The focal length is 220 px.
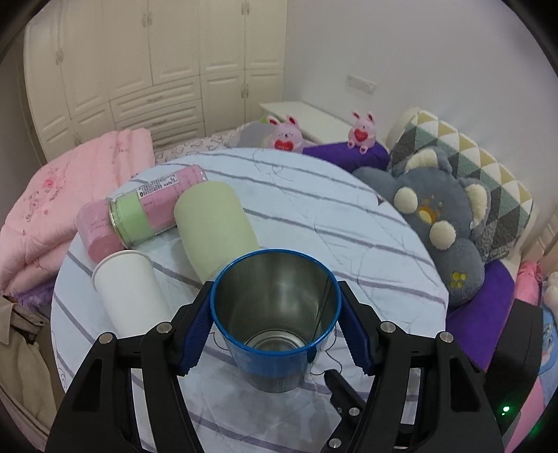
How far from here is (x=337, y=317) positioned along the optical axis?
8.8cm

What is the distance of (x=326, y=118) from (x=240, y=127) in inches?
24.83

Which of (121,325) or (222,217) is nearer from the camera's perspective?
(121,325)

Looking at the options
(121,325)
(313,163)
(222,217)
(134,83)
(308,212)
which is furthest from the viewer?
(134,83)

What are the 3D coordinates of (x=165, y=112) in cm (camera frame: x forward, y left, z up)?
(143.7, 90.7, 97.5)

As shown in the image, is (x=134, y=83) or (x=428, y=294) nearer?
(x=428, y=294)

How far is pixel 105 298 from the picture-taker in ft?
0.463

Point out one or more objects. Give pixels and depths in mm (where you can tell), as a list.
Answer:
- pink blanket (52,209)
- pink-green bottle (153,213): 225 mm
- grey plush cushion (439,223): 539 mm
- blue-rimmed metal cup (276,314): 135 mm
- white cup (129,289): 146 mm
- pale green cup (213,227): 192 mm

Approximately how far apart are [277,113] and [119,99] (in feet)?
4.214

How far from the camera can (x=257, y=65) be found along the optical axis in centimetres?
150.3

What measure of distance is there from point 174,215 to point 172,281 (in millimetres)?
74

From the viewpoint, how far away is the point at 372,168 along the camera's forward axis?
28.78 inches

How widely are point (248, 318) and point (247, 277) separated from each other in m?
0.031

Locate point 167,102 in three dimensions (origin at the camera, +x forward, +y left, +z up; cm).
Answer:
(138.7, 87.8, 104.9)

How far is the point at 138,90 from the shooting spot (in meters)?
1.181

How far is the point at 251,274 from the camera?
0.123 m

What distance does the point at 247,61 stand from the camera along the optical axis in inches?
56.77

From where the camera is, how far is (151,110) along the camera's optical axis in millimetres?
1360
